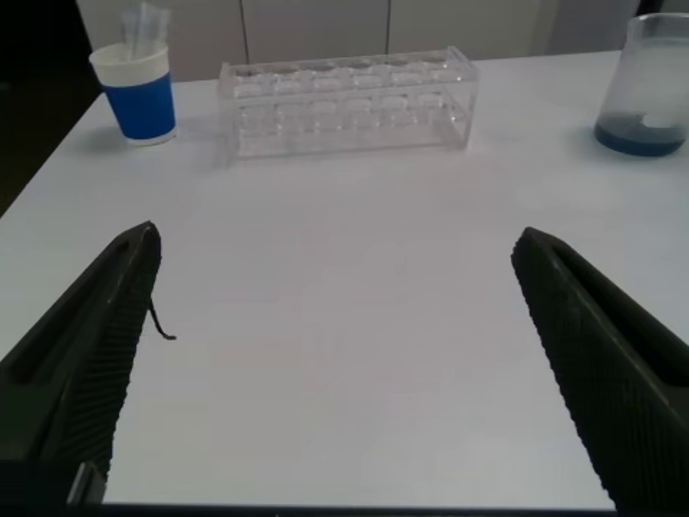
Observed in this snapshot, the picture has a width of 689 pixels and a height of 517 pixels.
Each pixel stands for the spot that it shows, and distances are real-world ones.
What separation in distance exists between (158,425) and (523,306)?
0.23m

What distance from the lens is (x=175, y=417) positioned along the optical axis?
24.5cm

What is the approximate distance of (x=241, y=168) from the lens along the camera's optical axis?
1.456 feet

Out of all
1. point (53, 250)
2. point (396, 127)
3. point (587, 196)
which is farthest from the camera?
point (396, 127)

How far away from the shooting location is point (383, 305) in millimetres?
310

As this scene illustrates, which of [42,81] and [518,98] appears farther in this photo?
[42,81]

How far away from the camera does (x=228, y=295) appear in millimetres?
315

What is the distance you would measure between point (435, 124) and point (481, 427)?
31.0 cm

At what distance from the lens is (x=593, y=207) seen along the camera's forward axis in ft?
1.29

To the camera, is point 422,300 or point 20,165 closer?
point 422,300

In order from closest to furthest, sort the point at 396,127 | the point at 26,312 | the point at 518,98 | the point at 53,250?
1. the point at 26,312
2. the point at 53,250
3. the point at 396,127
4. the point at 518,98

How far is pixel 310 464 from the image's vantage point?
23.0cm

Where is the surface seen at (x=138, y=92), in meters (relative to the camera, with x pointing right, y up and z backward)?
(-0.205, 0.165, -0.440)

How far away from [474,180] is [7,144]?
259.5cm

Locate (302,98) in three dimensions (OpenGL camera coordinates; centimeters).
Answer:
(-4.0, 14.8, -42.5)

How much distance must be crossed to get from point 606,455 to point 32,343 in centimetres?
10.1

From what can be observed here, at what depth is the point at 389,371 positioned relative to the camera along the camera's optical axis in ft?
0.89

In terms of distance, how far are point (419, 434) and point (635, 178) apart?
320mm

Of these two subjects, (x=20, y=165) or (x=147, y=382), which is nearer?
(x=147, y=382)

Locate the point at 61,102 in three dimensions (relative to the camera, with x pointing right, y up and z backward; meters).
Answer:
(-1.678, 0.925, -2.565)

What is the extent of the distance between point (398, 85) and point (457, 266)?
0.19m

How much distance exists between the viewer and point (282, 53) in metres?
1.29

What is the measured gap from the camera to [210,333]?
0.29 meters
